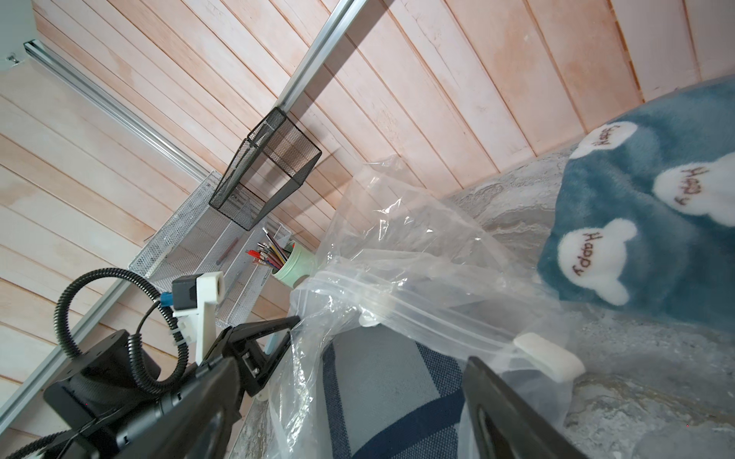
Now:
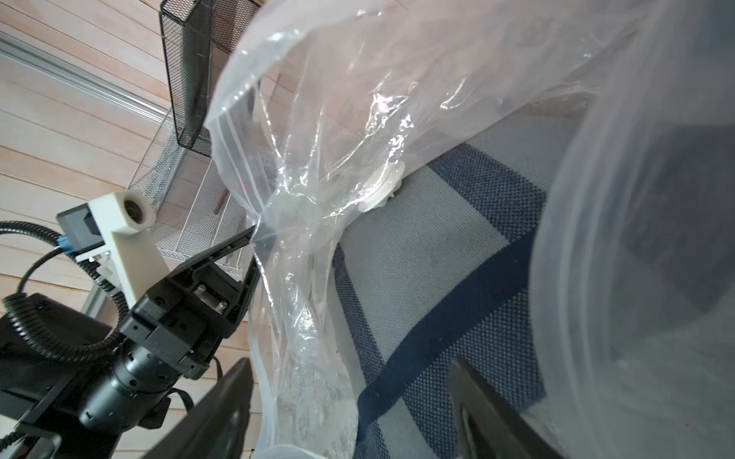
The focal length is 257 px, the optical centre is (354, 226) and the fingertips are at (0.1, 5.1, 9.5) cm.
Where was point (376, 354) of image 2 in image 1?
[347, 447]
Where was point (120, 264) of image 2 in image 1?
[201, 325]
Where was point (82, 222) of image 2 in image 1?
[187, 290]
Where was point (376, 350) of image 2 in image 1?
[347, 444]
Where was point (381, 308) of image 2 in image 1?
[356, 412]
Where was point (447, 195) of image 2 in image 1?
[412, 348]
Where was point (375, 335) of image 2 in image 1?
[348, 432]
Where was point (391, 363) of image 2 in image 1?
[356, 456]
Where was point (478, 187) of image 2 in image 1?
[430, 352]
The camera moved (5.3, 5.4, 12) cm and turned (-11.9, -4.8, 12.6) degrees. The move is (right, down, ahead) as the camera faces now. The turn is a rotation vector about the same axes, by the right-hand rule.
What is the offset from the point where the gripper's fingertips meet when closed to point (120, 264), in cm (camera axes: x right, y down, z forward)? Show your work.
In image 1: (201, 325)
Lens distortion: small
Corrected for the turn = (201, 325) rotated by (11.9, 4.8, -12.6) degrees = (254, 290)
Shift in x = 254 - 120 = 134 px
Pixels from centre = 254 - 354 = -100 px
Depth = (focal length · move right - pixels from centre · move ahead) / shift = (257 · 5.3 - (-100) · 12) / 134 = (1362.1 - (-1200)) / 134 = 2562.1 / 134 = 19.1 cm
Right of the camera ≈ -17.3 cm
Down from the camera ≈ 2.6 cm
From the fingertips = (right, down, depth) - fingertips = (-17.3, 2.6, 19.1) - (0.1, 5.1, 9.5) = (-17.4, -2.5, 9.6) cm
Between the fingers? no
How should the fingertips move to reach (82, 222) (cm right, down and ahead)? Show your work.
In image 1: (187, 290)
Lens distortion: small
Corrected for the turn = (187, 290) rotated by (11.9, 4.8, -12.6) degrees = (233, 263)
Shift in x = 233 - 82 = 151 px
Pixels from centre = 233 - 354 = -121 px
Depth = (focal length · move right - pixels from centre · move ahead) / shift = (257 · 5.3 - (-121) · 12) / 151 = (1362.1 - (-1452)) / 151 = 2814.1 / 151 = 18.6 cm
Right of the camera = (x - centre x) · depth / focal length = (82 - 354) · 18.6 / 257 = -19.7 cm
Down from the camera = (y - centre y) · depth / focal length = (222 - 226) · 18.6 / 257 = -0.3 cm
From the fingertips = (right, down, depth) - fingertips = (-19.7, -0.3, 18.6) - (0.1, 5.1, 9.5) = (-19.8, -5.4, 9.1) cm
Between the fingers? no
